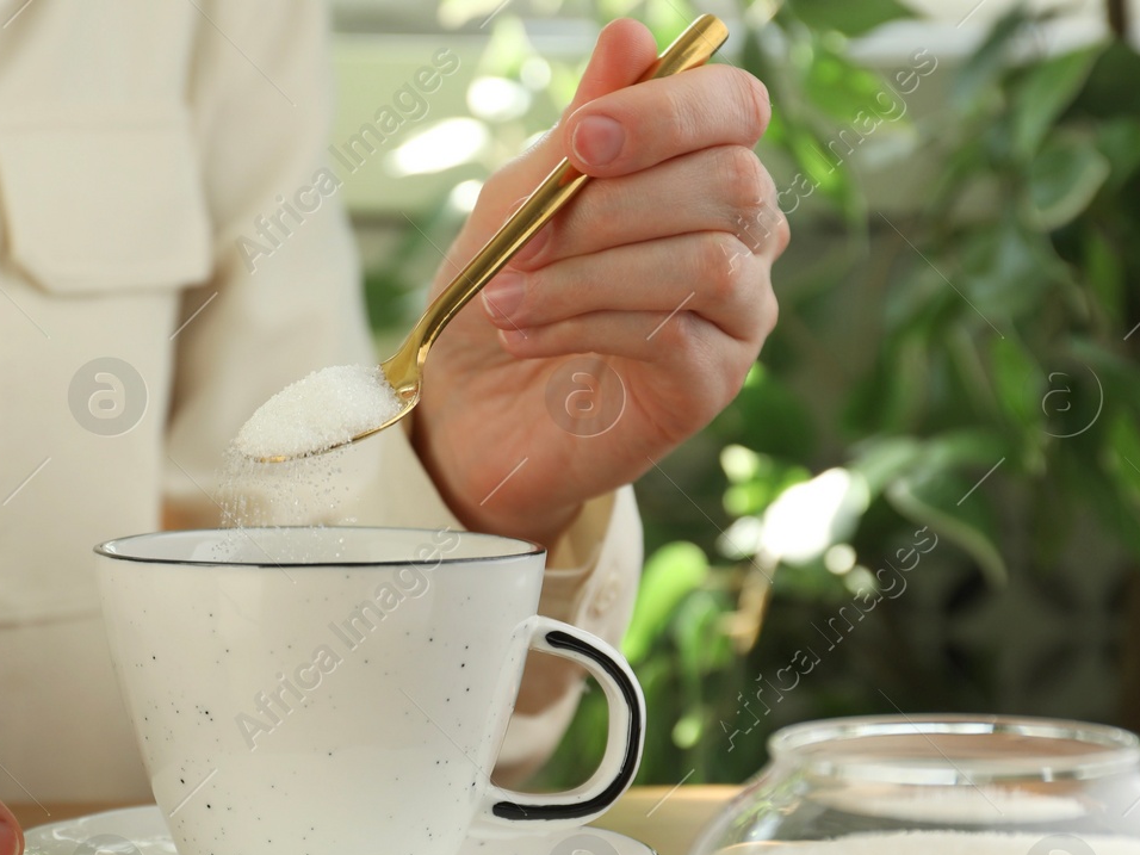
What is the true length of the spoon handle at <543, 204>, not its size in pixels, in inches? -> 4.4 in.
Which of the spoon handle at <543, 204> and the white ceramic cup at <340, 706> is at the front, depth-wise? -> The white ceramic cup.
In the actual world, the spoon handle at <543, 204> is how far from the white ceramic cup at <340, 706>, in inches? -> 6.1 in.
